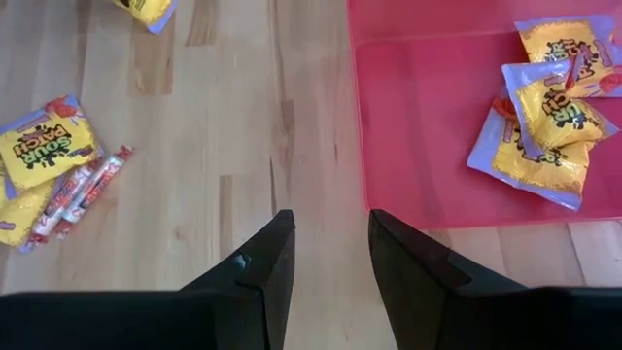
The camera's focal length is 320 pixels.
- Someone wants to drag the packet at (49, 144) to the pink basket at (432, 47). Do they drag it right or left in the picture?
= right
- The packet at (49, 144) remains still. In the picture, must the pink basket at (432, 47) travel down or up to get to it?
= down
